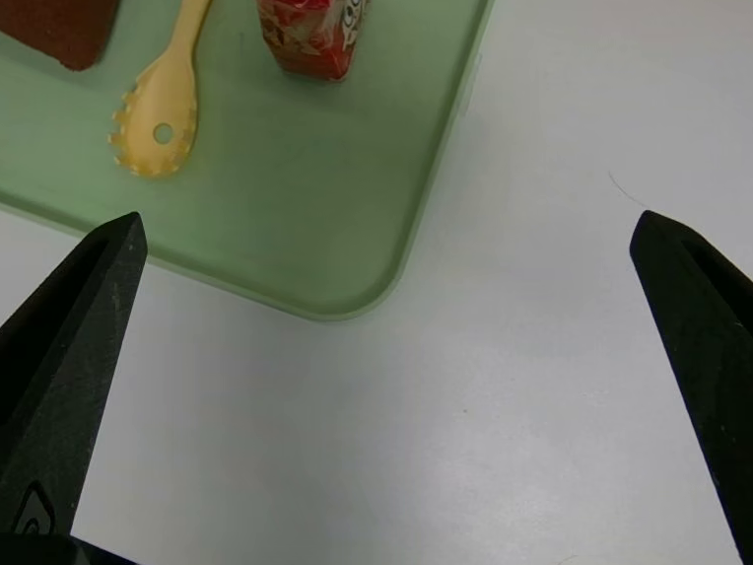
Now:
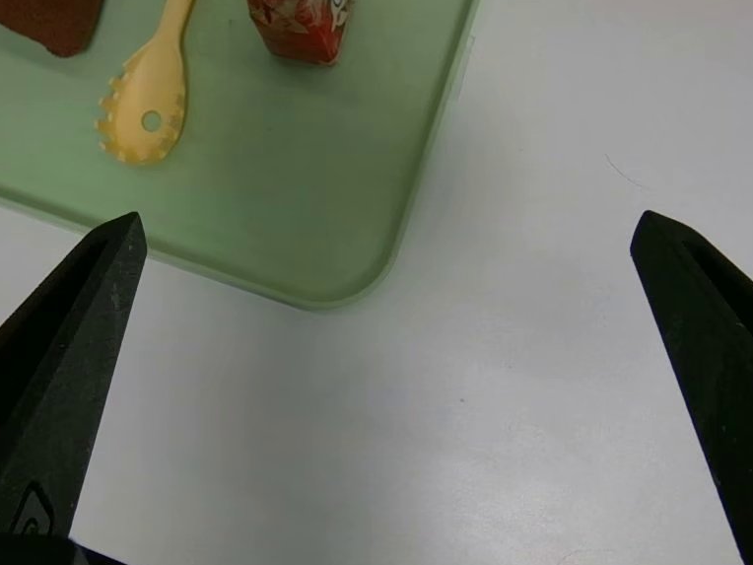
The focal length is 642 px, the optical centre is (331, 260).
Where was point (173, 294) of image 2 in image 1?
[181, 302]
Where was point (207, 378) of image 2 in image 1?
[217, 386]
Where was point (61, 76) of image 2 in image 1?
[74, 88]
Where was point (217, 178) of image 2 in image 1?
[227, 191]
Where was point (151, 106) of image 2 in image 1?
[162, 119]
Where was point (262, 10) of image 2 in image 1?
[275, 32]
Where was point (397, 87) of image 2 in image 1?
[405, 103]
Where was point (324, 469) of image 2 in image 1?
[331, 475]
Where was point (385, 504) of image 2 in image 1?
[390, 509]
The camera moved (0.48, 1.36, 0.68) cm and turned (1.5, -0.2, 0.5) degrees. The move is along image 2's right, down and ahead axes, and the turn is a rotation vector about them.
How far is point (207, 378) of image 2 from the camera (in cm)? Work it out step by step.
In image 1: (217, 386)
Lens distortion: small
With the camera's turn undone = (217, 386) rotated by (-1.5, 0.2, -0.5) degrees = (220, 404)
Parallax in y = 404 − 378 = 26 px
Pixels from centre = 404 − 260 = 144 px
Depth = (focal length × move down − pixels from centre × move ahead) ÷ parallax = (642 × 1.36 − 144 × 0.68) ÷ 26 = (873.12 − 97.92) ÷ 26 = 775.2 ÷ 26 = 29.8 cm
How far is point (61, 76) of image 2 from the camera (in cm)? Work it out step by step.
In image 1: (74, 88)
Lens distortion: small
With the camera's turn undone = (74, 88) rotated by (-1.5, 0.2, -0.5) degrees = (77, 108)
Parallax in y = 108 − 76 = 32 px
Pixels from centre = 108 − 260 = -152 px
Depth = (focal length × move down − pixels from centre × move ahead) ÷ parallax = (642 × 1.36 − (-152) × 0.68) ÷ 32 = (873.12 − (-103.36)) ÷ 32 = 976.48 ÷ 32 = 30.5 cm
